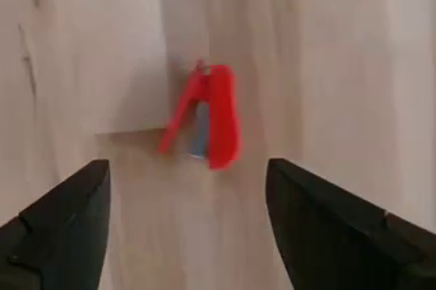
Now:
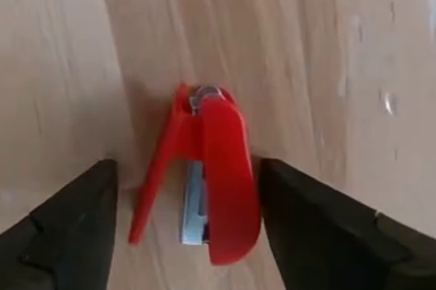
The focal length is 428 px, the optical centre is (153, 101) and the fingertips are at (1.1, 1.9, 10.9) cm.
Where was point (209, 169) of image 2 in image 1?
[212, 112]
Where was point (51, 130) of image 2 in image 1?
[118, 82]
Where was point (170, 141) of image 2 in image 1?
[189, 95]
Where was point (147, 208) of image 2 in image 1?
[171, 127]
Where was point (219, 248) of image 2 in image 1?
[213, 160]
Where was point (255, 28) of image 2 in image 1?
[247, 34]
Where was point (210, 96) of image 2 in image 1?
[216, 71]
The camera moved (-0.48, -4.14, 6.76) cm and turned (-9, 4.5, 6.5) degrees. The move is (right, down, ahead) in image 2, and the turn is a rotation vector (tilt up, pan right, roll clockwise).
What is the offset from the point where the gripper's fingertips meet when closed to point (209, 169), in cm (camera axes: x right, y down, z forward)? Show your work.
Match in image 1: (212, 112)
Lens distortion: small
With the camera's turn undone = (212, 112) rotated by (9, -4.5, -6.5) degrees = (175, 40)
Parallax in y = 40 − 169 = -129 px
Pixels from centre = 40 − 101 = -61 px
Depth = (focal length × move down − pixels from centre × move ahead) ÷ parallax = (428 × (-4.14) − (-61) × 6.76) ÷ (-129) = (-1771.92 − (-412.36)) ÷ (-129) = -1359.56 ÷ (-129) = 10.5 cm
Right of the camera = (x − centre x) × depth ÷ focal length = (209 − 153) × 10.5 ÷ 428 = 1.4 cm
Down from the camera = (y − centre y) × depth ÷ focal length = (169 − 101) × 10.5 ÷ 428 = 1.7 cm
From the fingertips = (right, down, depth) − fingertips = (1.4, 1.7, 10.5) − (1.1, 1.9, 10.9) = (0.3, -0.2, -0.4) cm
Would the fingertips close on that exact spot? yes
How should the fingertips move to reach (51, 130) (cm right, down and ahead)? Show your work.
Match in image 1: (118, 82)
Lens distortion: small
With the camera's turn undone = (118, 82) rotated by (9, -4.5, -6.5) degrees = (77, 19)
Parallax in y = 19 − 130 = -111 px
Pixels from centre = 19 − 101 = -82 px
Depth = (focal length × move down − pixels from centre × move ahead) ÷ parallax = (428 × (-4.14) − (-82) × 6.76) ÷ (-111) = (-1771.92 − (-554.32)) ÷ (-111) = -1217.6 ÷ (-111) = 11.0 cm
Right of the camera = (x − centre x) × depth ÷ focal length = (51 − 153) × 11.0 ÷ 428 = -2.6 cm
Down from the camera = (y − centre y) × depth ÷ focal length = (130 − 101) × 11.0 ÷ 428 = 0.7 cm
From the fingertips = (right, down, depth) − fingertips = (-2.6, 0.7, 11.0) − (1.1, 1.9, 10.9) = (-3.7, -1.2, 0.1) cm
Would the fingertips close on that exact spot? maybe
